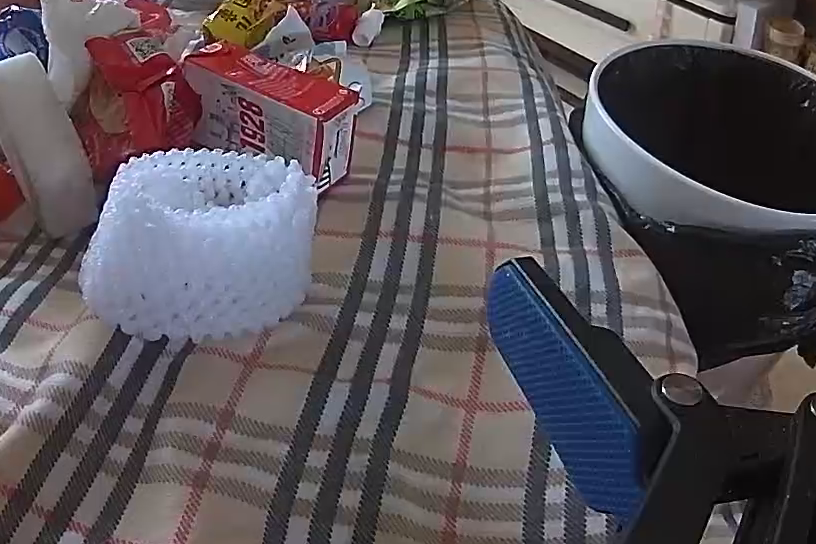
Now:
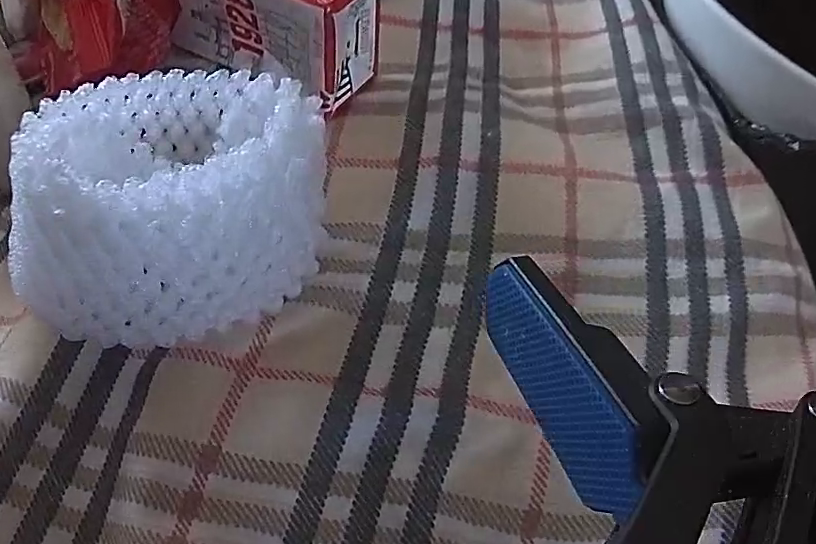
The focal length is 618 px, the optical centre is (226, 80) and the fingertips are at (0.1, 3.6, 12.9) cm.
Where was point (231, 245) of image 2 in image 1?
[256, 261]
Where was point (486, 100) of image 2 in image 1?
[431, 195]
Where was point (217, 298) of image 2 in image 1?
[240, 303]
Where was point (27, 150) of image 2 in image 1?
[123, 189]
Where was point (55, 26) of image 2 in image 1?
[101, 113]
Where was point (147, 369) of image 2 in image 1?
[176, 362]
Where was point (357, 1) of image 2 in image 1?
[341, 115]
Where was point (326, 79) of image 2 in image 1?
[313, 171]
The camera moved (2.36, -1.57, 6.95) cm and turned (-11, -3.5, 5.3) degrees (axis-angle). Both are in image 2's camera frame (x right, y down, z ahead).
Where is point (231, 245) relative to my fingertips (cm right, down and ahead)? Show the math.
Match in image 1: (256, 261)
Lens distortion: small
Without the rotation = (256, 261) rotated by (11, 3.5, -5.3) degrees = (303, 133)
Disparity in y = 133 − 245 = -112 px
Pixels from centre = 133 − 80 = 53 px
Depth = (focal length × move down − pixels from centre × move ahead) ÷ disparity = (618 × (-1.57) − 53 × 6.95) ÷ (-112) = (-970.26 − 368.35) ÷ (-112) = -1338.61 ÷ (-112) = 12.0 cm
Right of the camera = (x − centre x) × depth ÷ focal length = (231 − 226) × 12.0 ÷ 618 = 0.1 cm
Down from the camera = (y − centre y) × depth ÷ focal length = (245 − 80) × 12.0 ÷ 618 = 3.2 cm
Offset = (right, down, depth) − fingertips = (0.1, 3.2, 12.0) − (0.1, 3.6, 12.9) = (0.0, -0.4, -0.9) cm
Between the fingers? yes
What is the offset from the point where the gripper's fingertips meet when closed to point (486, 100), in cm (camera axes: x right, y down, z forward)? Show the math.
Match in image 1: (431, 195)
Lens distortion: too large to triangulate
Estimated depth ≈ 20.2 cm
Right of the camera ≈ 9.1 cm
Down from the camera ≈ 0.7 cm
Offset = (right, down, depth) − fingertips = (9.1, 0.7, 20.2) − (0.1, 3.6, 12.9) = (9.0, -2.9, 7.3) cm
Between the fingers? no
